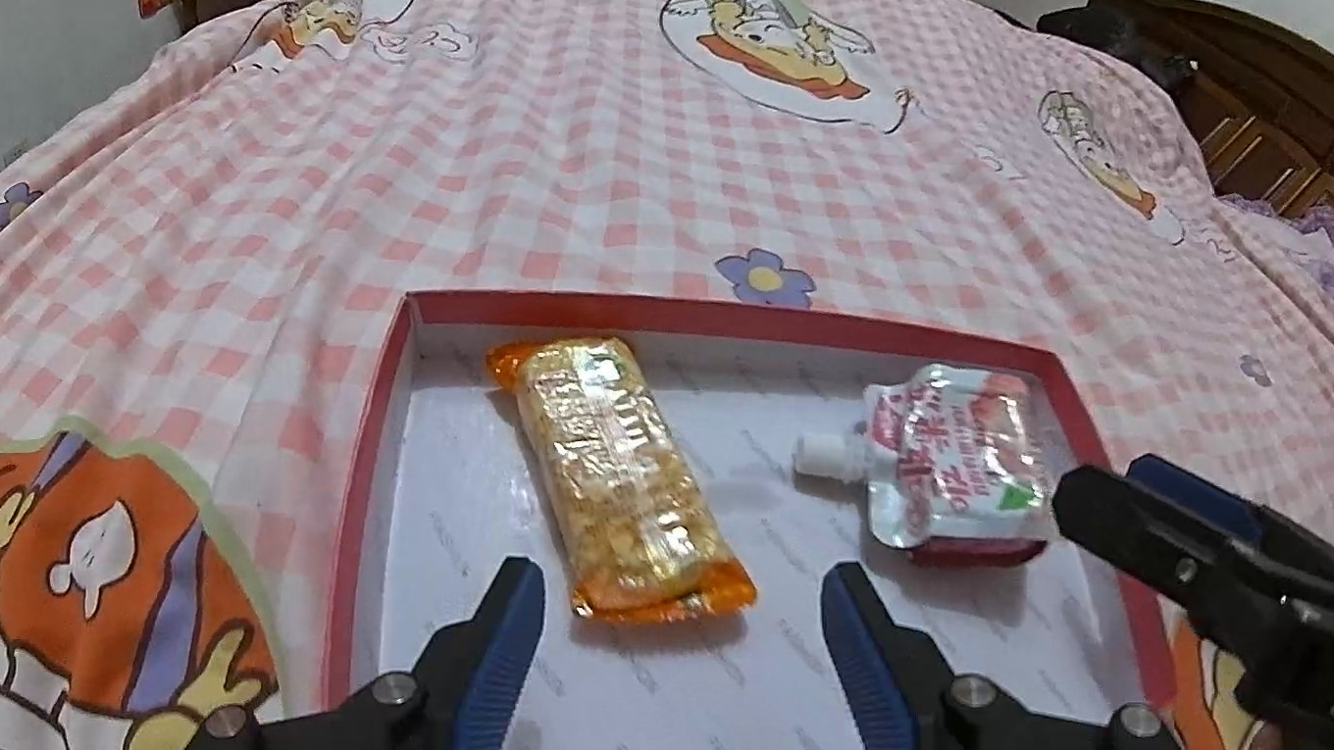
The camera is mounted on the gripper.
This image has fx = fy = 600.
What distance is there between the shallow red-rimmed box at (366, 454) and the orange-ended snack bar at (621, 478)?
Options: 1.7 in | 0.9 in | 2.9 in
2.9 in

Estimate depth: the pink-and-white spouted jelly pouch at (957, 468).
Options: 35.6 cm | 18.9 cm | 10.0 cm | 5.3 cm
18.9 cm

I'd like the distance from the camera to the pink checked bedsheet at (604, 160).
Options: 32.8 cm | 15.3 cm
32.8 cm

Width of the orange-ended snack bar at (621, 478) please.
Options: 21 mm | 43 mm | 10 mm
43 mm

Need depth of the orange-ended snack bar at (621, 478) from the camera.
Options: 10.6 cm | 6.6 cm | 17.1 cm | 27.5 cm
17.1 cm

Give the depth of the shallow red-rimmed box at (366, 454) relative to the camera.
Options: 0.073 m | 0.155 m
0.155 m

